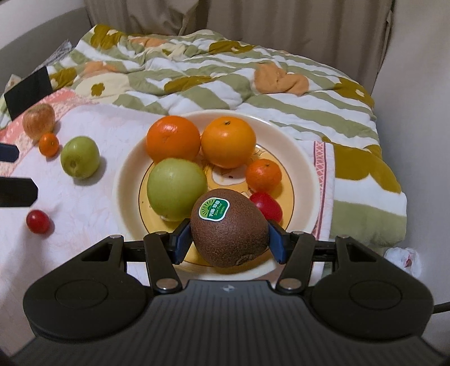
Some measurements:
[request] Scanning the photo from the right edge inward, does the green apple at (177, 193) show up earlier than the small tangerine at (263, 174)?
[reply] No
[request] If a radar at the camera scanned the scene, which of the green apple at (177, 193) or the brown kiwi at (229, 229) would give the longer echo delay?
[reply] The green apple
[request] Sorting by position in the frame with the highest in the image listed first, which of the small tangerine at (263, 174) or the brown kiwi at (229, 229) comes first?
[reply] The small tangerine
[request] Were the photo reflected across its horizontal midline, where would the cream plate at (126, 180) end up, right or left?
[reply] Left
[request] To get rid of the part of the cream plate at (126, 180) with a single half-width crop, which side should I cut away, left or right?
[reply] Left
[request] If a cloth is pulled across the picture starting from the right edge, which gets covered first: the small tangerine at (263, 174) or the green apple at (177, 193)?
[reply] The small tangerine
